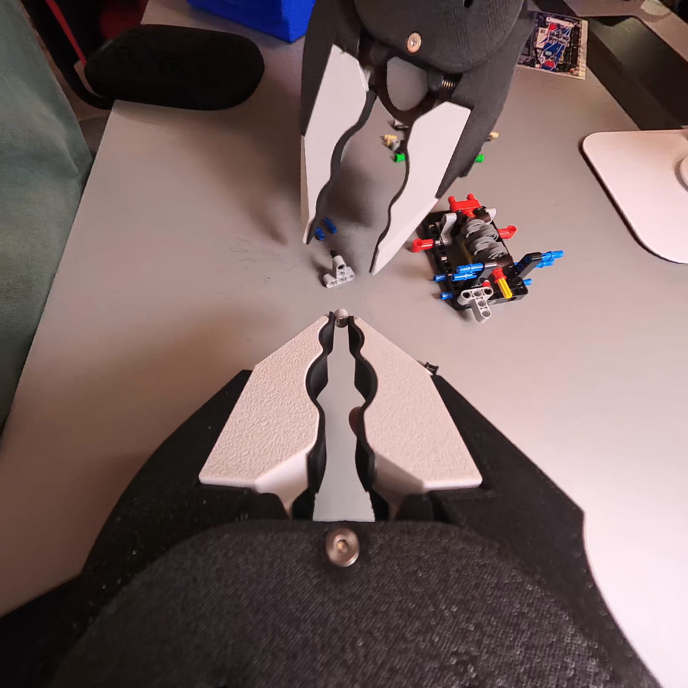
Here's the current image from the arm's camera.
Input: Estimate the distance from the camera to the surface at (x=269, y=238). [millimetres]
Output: Close to 238 mm.
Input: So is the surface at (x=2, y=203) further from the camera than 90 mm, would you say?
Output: yes
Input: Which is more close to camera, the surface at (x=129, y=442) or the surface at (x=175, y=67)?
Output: The surface at (x=129, y=442), I think.
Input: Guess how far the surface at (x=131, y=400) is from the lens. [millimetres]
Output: I'd estimate 182 mm.
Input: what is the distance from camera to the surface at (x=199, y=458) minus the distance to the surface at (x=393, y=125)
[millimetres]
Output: That's about -236 mm.
